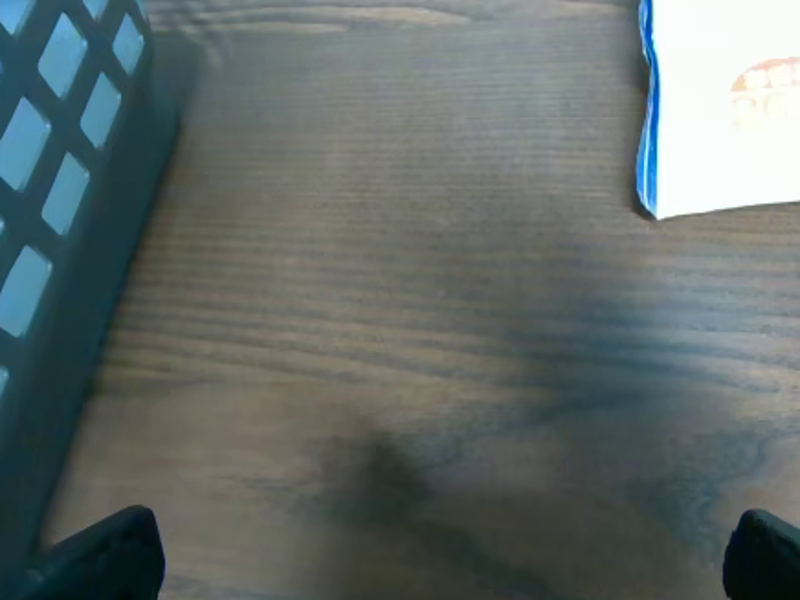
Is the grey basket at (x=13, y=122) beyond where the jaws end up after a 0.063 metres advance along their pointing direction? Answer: yes
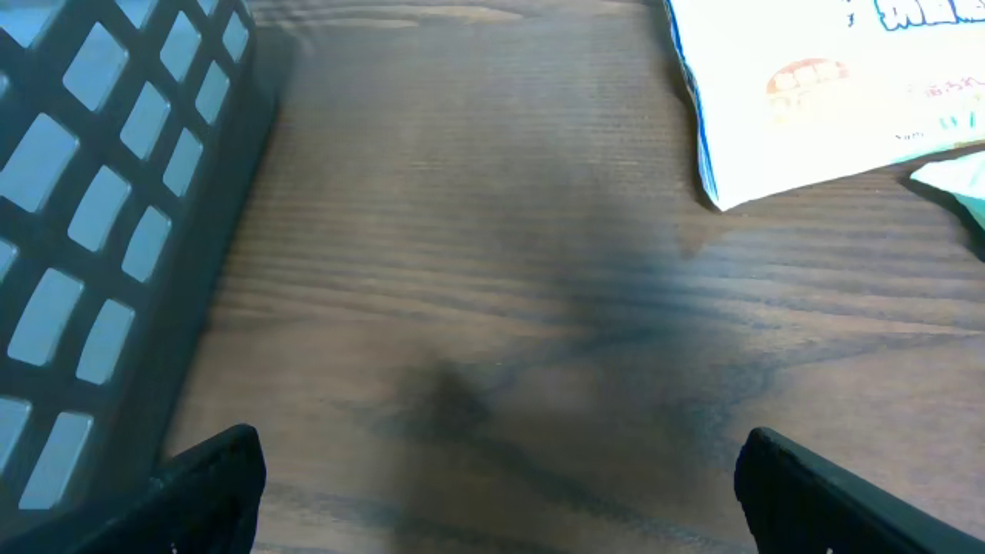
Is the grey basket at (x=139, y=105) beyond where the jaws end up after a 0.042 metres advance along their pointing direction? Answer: yes
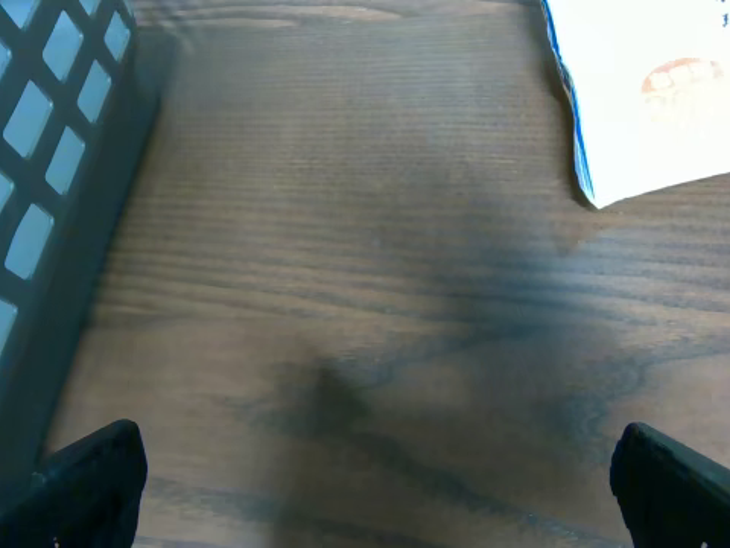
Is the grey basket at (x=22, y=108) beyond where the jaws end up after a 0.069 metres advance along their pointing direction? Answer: yes
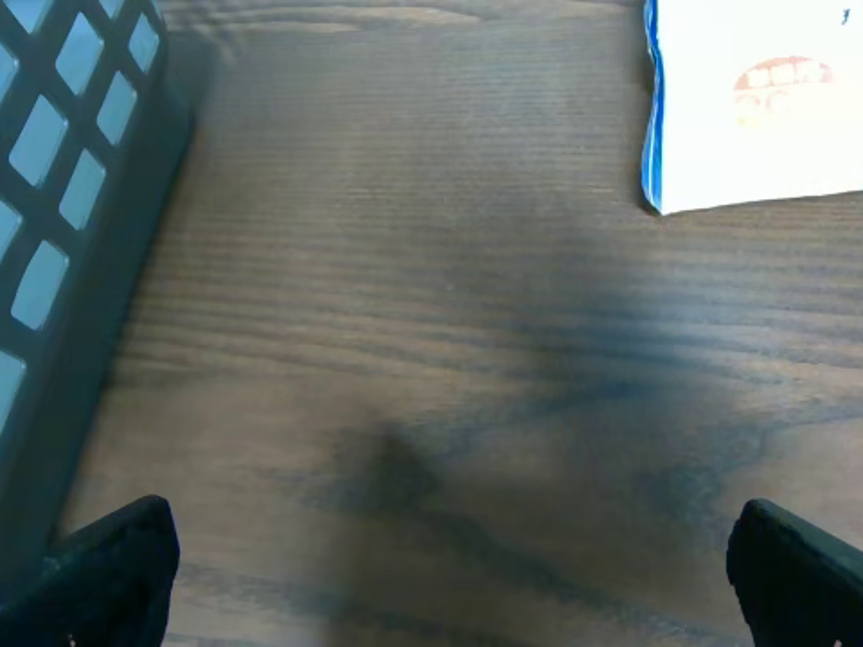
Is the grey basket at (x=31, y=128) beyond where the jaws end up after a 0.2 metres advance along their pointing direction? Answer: no
